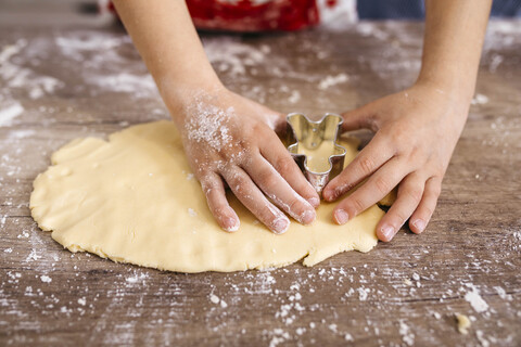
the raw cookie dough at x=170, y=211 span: 25.1 cm.
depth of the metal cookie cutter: 46.5 cm.
